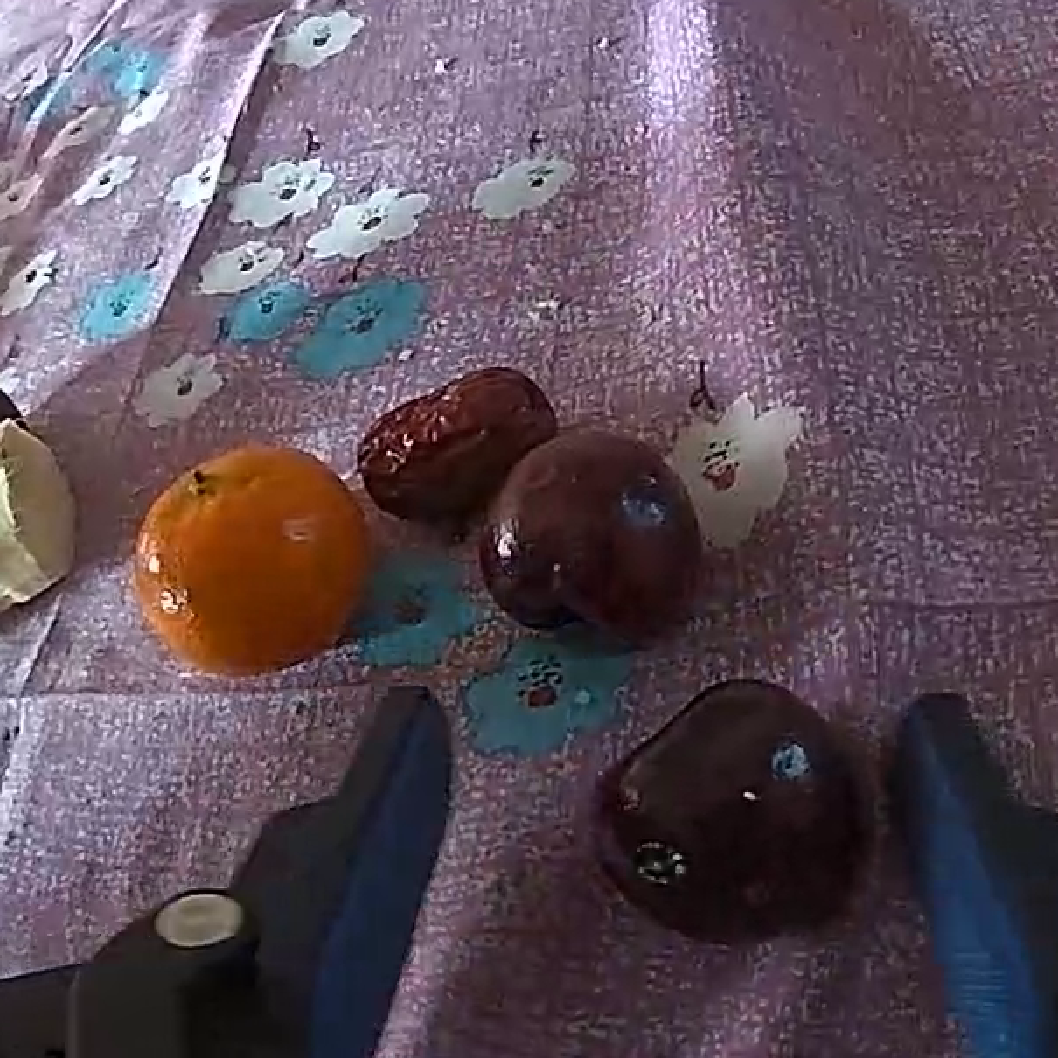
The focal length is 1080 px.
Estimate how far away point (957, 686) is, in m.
0.13
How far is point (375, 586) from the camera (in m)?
0.16
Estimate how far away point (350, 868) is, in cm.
8.5
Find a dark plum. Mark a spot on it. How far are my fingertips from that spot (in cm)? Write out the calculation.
Where the fingertips would meet: at (674, 733), depth ≈ 12.9 cm
Dark plum: at (733, 814), depth ≈ 10.8 cm
Forward = object depth − fingertip depth = 10.8 − 12.9 = -2.1 cm
Right of the fingertips ≈ 0.6 cm
Down from the fingertips ≈ 0.3 cm
Straight-line distance = √(forward² + right² + down²) = √((-2.1)² + 0.6² + 0.3²) = 2.2 cm
